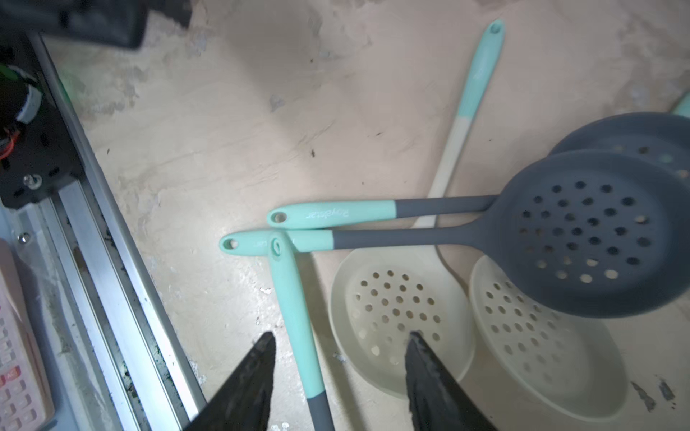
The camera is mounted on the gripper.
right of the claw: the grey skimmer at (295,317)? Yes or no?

No.

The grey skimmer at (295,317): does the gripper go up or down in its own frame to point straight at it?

Move the gripper down.

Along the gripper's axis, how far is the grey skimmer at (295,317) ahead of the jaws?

6.7 cm in the pointing direction.

